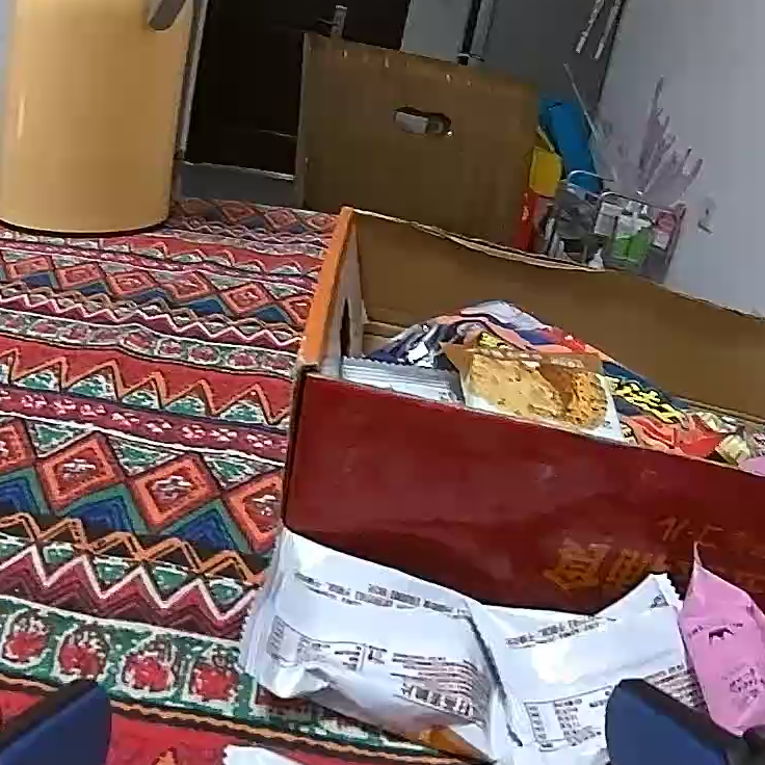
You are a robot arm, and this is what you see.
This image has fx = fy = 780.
### Rotate this image 180 degrees: would the white packet at (346, 633) then appear lower than the yellow thermos jug?
no

### In a horizontally flipped copy of this photo, which side of the white packet at (346, 633) would the yellow thermos jug be on: right or left?
right

### If crop_x is updated from the yellow thermos jug's center x to the white packet at (346, 633)'s center x, does the crop move toward the right or left?
right

### If you set aside whichever of the pink packet at (749, 675) and the yellow thermos jug is farther from the camera, is the yellow thermos jug what remains?
no

### Assuming the yellow thermos jug and the pink packet at (749, 675) were identical in real size, which would cover fewer pixels, the pink packet at (749, 675) or the yellow thermos jug?
the yellow thermos jug

